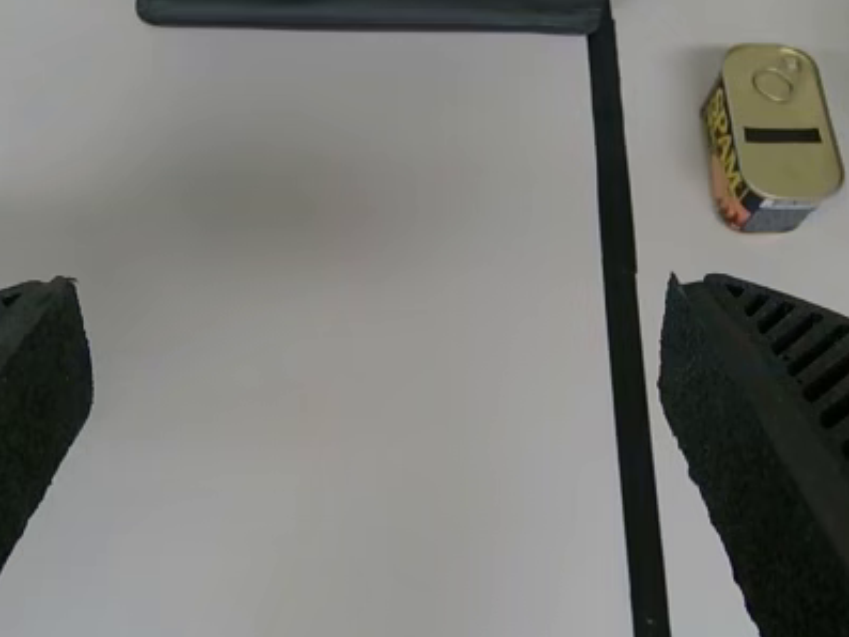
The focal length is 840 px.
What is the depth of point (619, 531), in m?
0.411
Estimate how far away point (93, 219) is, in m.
0.479
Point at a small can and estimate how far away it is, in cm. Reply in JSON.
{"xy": [768, 129], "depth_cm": 46.2}
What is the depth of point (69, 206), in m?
0.483
